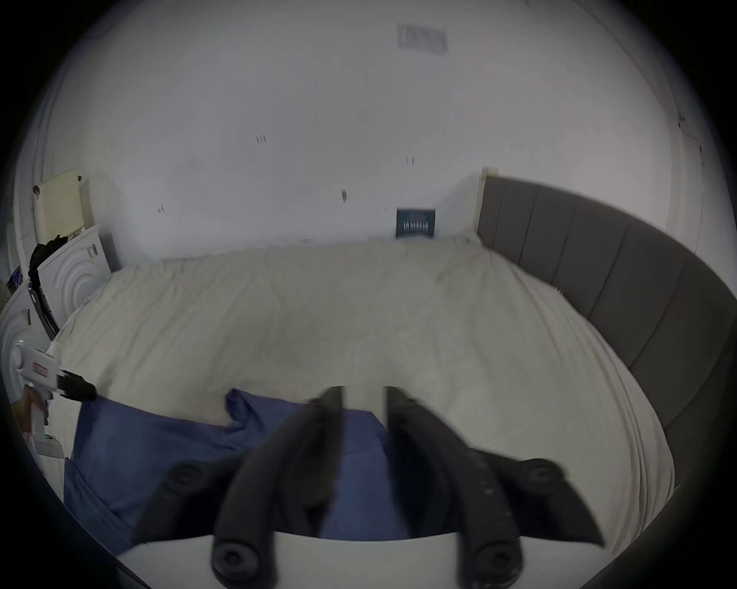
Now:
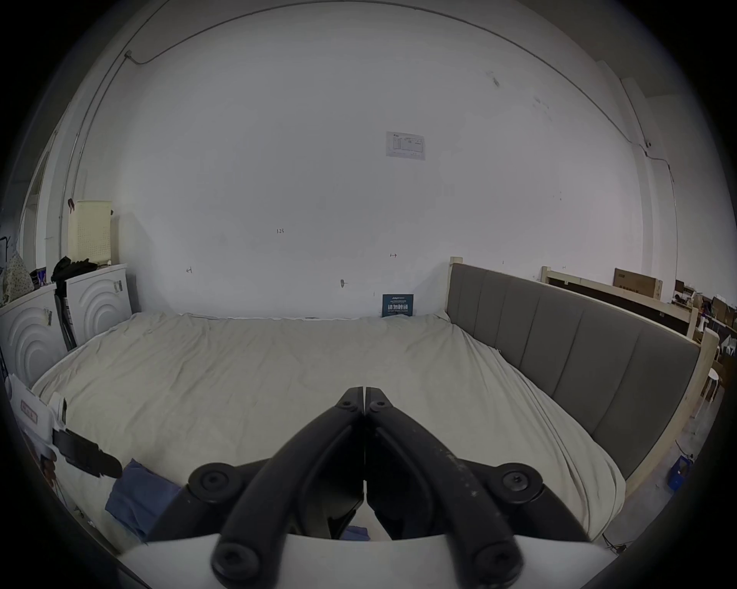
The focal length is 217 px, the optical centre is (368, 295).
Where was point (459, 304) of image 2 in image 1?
[497, 226]
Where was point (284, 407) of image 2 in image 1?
[253, 386]
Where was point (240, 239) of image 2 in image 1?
[212, 158]
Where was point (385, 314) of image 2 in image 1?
[400, 234]
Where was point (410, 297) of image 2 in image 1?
[431, 213]
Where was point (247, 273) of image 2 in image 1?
[224, 197]
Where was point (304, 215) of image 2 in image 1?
[290, 115]
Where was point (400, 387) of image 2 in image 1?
[438, 342]
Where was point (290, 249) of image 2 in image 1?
[275, 158]
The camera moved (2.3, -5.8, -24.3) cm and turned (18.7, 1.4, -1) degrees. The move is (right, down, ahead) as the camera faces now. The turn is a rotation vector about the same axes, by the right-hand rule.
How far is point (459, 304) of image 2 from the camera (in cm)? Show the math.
Match in image 1: (497, 226)
Lens distortion: too large to triangulate
Depth ≈ 98.8 cm
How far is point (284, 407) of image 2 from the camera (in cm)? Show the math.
Match in image 1: (253, 386)
Lens distortion: too large to triangulate
Depth ≈ 46.1 cm
